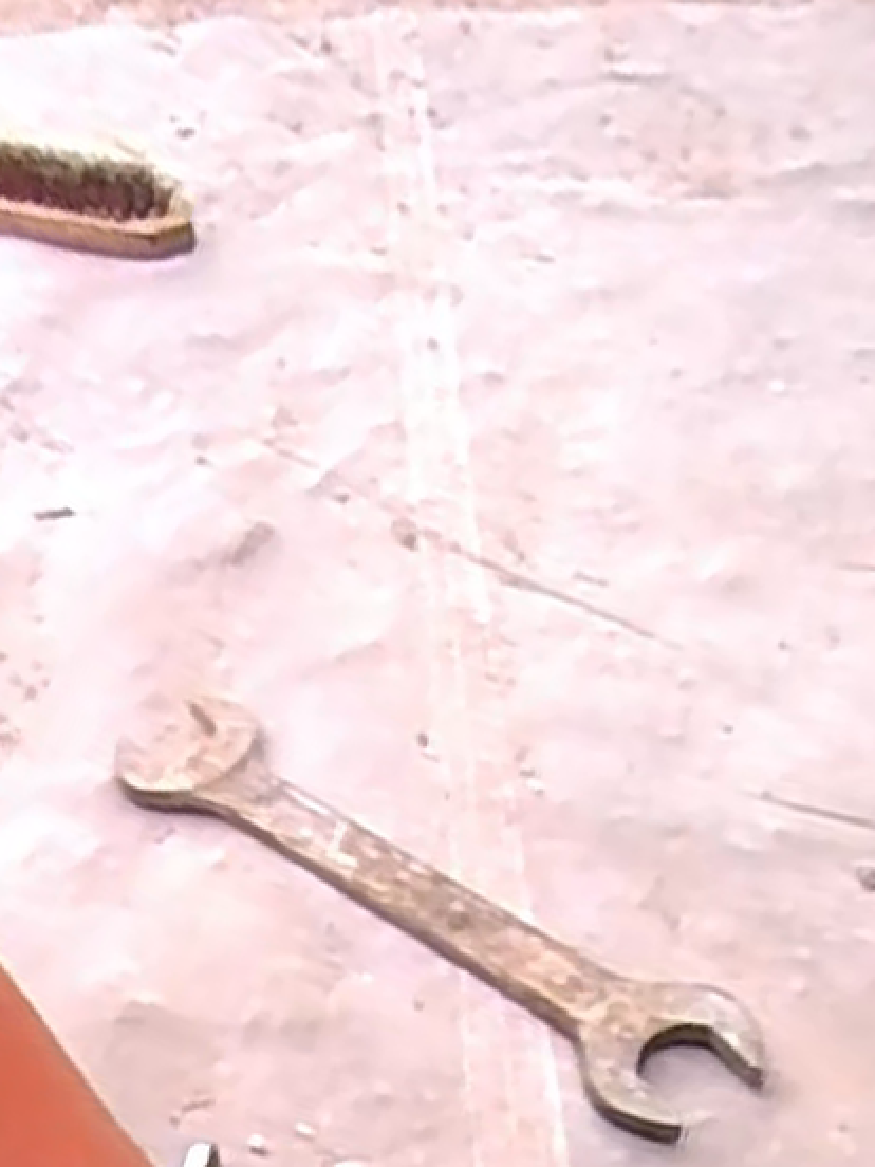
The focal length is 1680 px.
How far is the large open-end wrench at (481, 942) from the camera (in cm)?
61.8
